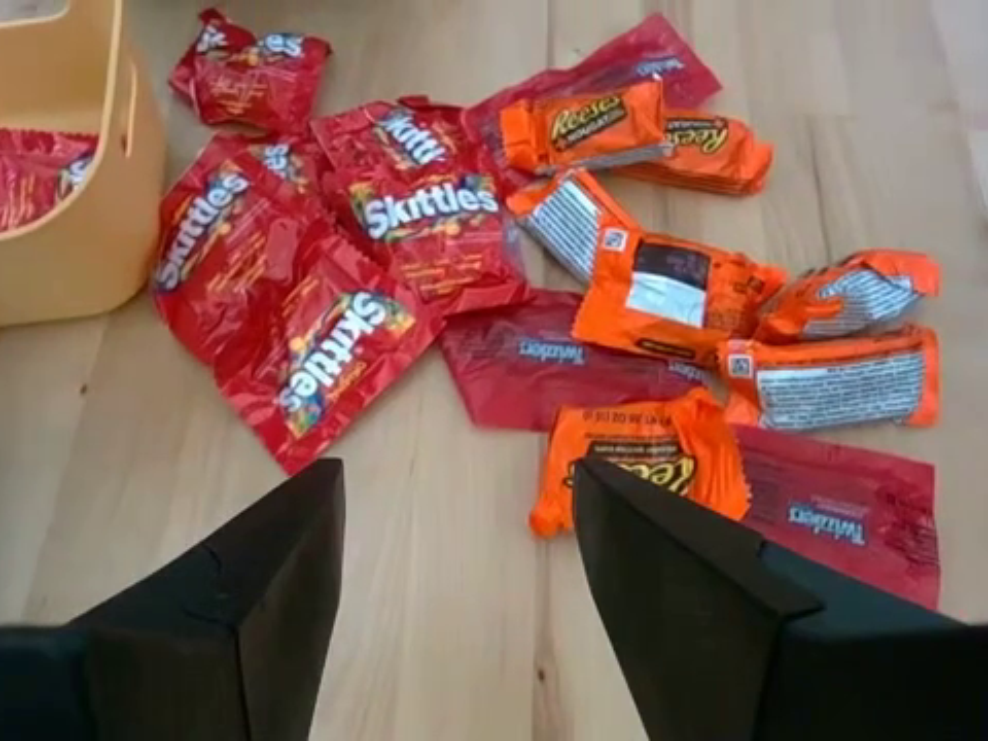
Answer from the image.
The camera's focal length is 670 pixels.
Q: Quick check: is the orange packet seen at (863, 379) more than 20 millimeters wide? Return JSON.
A: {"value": true}
Q: Holding the camera still, in which sideways direction must the orange packet be moved to be centred in the image? Return JSON.
A: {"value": "left"}
